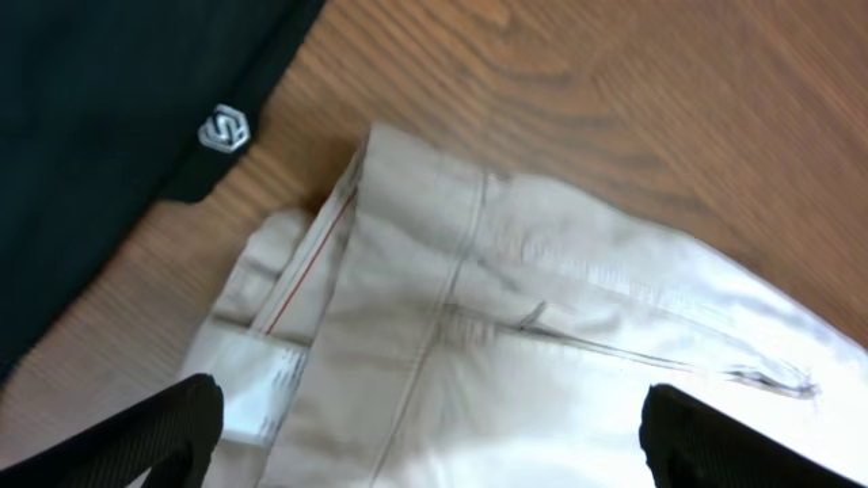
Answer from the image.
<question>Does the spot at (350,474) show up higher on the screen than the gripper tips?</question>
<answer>no</answer>
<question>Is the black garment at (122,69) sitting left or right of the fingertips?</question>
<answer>left</answer>
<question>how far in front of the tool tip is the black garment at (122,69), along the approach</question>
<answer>10.6 centimetres</answer>
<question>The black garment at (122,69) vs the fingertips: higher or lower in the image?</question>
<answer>higher</answer>
